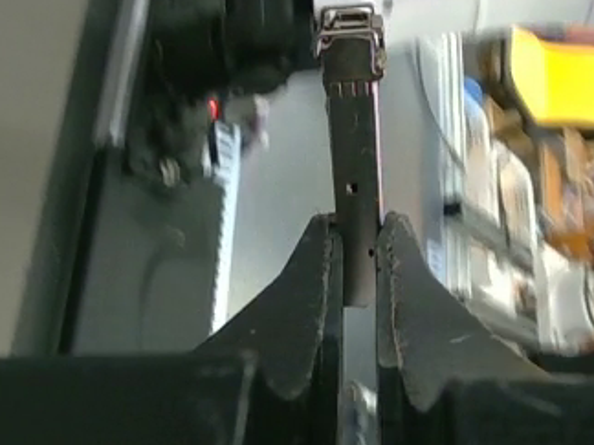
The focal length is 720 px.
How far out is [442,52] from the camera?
1.017m

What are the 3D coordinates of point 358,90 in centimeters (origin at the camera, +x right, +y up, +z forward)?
(1.0, 2.2, 11.5)

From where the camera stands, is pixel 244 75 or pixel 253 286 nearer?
pixel 244 75

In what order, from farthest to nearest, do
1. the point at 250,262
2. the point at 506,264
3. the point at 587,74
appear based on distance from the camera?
the point at 587,74 → the point at 506,264 → the point at 250,262

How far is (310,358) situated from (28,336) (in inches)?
15.61

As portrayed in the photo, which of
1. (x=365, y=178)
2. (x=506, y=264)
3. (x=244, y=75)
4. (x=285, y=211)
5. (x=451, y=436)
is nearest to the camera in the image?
(x=451, y=436)

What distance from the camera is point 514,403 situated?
0.111 feet

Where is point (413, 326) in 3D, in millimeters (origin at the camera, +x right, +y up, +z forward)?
(14, -13, 89)

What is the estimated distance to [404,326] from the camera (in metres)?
0.089

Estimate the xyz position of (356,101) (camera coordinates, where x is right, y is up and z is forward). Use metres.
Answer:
(0.010, 0.020, 0.116)

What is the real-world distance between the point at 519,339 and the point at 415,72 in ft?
1.466

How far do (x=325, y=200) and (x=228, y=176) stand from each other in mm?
146

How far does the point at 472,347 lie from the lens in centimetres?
8.2

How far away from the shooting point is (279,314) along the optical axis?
0.095 m

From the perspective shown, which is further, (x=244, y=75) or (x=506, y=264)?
(x=506, y=264)

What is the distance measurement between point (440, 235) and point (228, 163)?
404 mm

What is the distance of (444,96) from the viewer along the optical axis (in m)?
0.995

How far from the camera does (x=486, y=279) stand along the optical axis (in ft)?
3.314

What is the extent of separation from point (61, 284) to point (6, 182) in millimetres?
73

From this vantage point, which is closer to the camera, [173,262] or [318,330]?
[318,330]

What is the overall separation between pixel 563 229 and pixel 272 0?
8.318 feet

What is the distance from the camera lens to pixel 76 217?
480 millimetres

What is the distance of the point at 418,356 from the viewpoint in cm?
7.9
